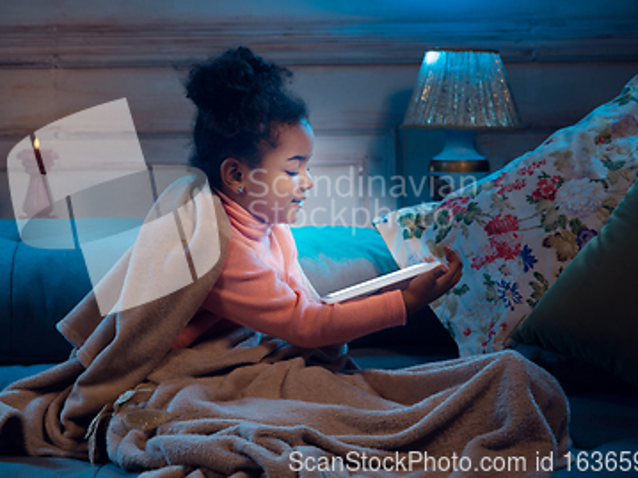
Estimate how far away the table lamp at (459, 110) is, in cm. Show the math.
Edge pixels: (441, 48), (441, 198)
Physical size: about 36.6 cm
Size in pixels = 198 - 48 = 150 px
Focal length: about 680 px
Distance = focal length * physical size / size in pixels = 680 * 36.6 / 150 = 165.9 cm
